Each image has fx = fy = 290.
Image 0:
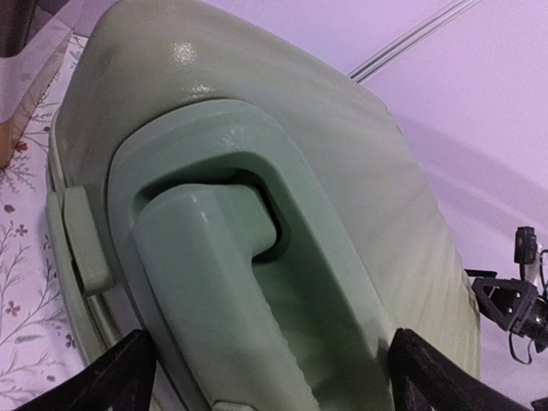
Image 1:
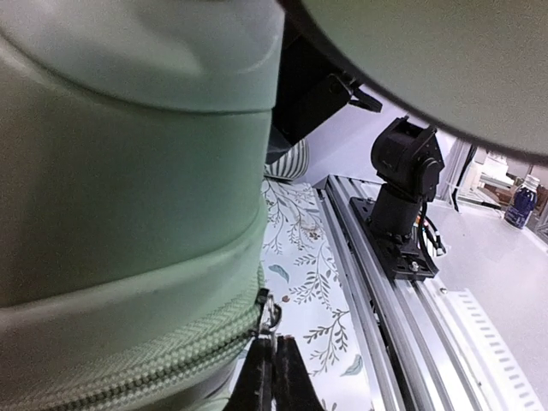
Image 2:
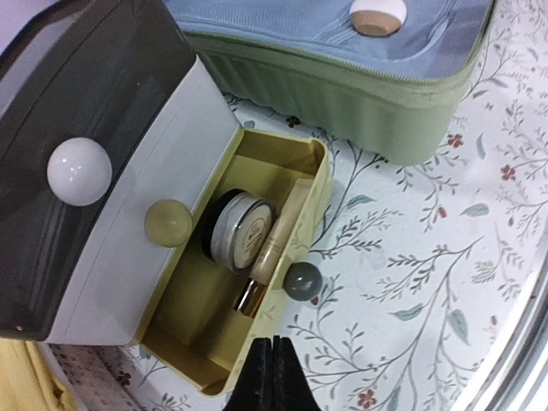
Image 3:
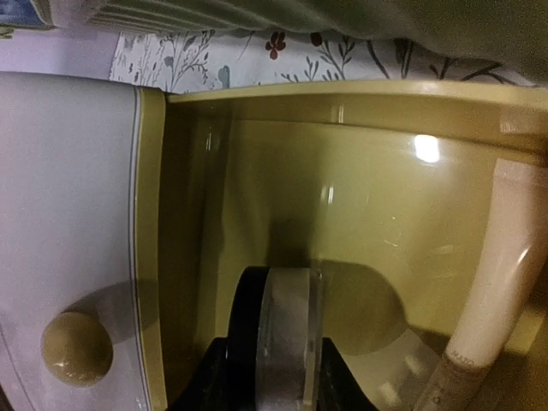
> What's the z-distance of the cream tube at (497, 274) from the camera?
8.1 cm.
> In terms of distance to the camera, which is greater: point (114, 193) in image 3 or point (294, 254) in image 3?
Point (294, 254) in image 3 is farther.
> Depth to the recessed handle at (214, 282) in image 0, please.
The recessed handle at (214, 282) in image 0 sits about 7.2 cm away.
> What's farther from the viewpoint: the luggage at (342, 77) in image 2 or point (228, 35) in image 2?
The more distant is point (228, 35) in image 2.
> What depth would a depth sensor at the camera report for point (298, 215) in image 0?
I'd estimate 9.3 cm.
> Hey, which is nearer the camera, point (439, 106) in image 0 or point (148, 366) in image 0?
Point (148, 366) in image 0 is closer.
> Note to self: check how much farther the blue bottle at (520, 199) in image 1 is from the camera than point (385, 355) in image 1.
About 33.7 cm.
